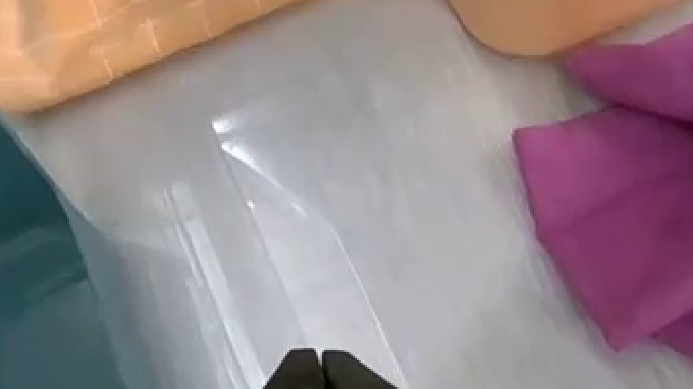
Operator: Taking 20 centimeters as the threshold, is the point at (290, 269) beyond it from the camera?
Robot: Yes.
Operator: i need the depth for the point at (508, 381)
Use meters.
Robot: About 0.334 meters.
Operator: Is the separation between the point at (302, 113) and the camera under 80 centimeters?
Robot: Yes.
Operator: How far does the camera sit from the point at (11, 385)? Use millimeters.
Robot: About 360 millimeters.
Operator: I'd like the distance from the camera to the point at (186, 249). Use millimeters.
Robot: About 382 millimeters.
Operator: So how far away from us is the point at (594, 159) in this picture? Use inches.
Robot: About 14.3 inches.
